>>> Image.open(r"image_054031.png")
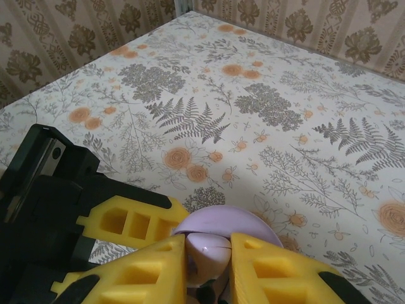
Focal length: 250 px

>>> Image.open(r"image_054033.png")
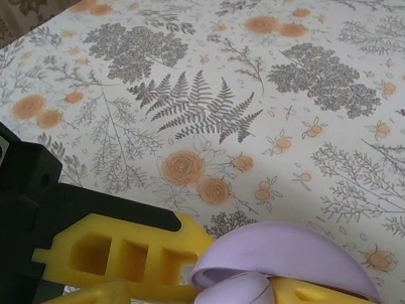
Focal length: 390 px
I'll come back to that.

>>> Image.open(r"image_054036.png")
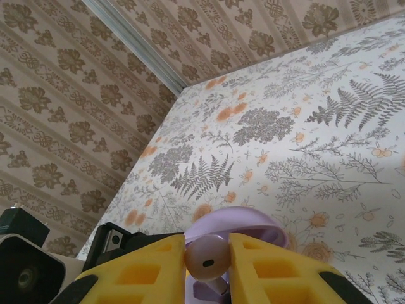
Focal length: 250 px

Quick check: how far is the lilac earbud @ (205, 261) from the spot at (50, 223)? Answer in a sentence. A string stretched from the lilac earbud @ (205, 261) to the spot at (50, 223) would measure 69.5 cm.
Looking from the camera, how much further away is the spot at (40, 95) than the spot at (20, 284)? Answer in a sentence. The spot at (40, 95) is farther from the camera than the spot at (20, 284) by 52.1 cm.
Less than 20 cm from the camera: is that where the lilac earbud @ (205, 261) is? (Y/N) Y.
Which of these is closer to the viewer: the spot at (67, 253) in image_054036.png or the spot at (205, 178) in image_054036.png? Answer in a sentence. From the camera's viewpoint, the closer of the spot at (67, 253) in image_054036.png and the spot at (205, 178) in image_054036.png is the spot at (205, 178) in image_054036.png.
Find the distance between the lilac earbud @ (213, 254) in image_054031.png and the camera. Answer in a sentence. The depth at the lilac earbud @ (213, 254) in image_054031.png is 8.6 cm.
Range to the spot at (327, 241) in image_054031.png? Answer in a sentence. The depth of the spot at (327, 241) in image_054031.png is 28.2 cm.
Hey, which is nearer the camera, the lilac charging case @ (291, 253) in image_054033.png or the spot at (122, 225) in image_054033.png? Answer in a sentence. Between the lilac charging case @ (291, 253) in image_054033.png and the spot at (122, 225) in image_054033.png, the one more in the foreground is the lilac charging case @ (291, 253) in image_054033.png.
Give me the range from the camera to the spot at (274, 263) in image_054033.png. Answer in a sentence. Judging by eye, the spot at (274, 263) in image_054033.png is 9.2 cm from the camera.
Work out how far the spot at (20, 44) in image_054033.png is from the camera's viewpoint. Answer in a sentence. Relative to the camera, the spot at (20, 44) in image_054033.png sits at a depth of 54.9 cm.
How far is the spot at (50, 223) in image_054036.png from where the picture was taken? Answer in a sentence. Judging by eye, the spot at (50, 223) in image_054036.png is 63.3 cm from the camera.
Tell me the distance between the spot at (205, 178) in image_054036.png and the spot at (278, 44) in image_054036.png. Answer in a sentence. The spot at (205, 178) in image_054036.png and the spot at (278, 44) in image_054036.png are 36.0 cm apart.
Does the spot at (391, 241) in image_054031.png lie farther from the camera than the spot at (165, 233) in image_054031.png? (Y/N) Y.
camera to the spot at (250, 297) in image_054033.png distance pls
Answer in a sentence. The spot at (250, 297) in image_054033.png appears at a camera distance of 8.4 cm.
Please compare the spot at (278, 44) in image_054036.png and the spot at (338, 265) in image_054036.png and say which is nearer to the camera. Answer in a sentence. Of the two, the spot at (278, 44) in image_054036.png and the spot at (338, 265) in image_054036.png, the one nearest the camera is the spot at (338, 265) in image_054036.png.
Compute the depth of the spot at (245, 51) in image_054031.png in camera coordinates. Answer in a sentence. The spot at (245, 51) in image_054031.png has a depth from the camera of 54.3 cm.
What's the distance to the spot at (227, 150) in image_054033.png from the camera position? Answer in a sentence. The spot at (227, 150) in image_054033.png lies at roughly 38.2 cm from the camera.
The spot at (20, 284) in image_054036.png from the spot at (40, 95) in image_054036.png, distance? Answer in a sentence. A straight line from the spot at (20, 284) in image_054036.png to the spot at (40, 95) in image_054036.png would be 65.4 cm long.
